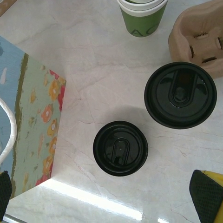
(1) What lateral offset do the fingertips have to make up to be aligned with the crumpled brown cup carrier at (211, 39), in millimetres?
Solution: 183 millimetres to the right
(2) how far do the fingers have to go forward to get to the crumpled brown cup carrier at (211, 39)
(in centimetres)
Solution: 24.8 centimetres
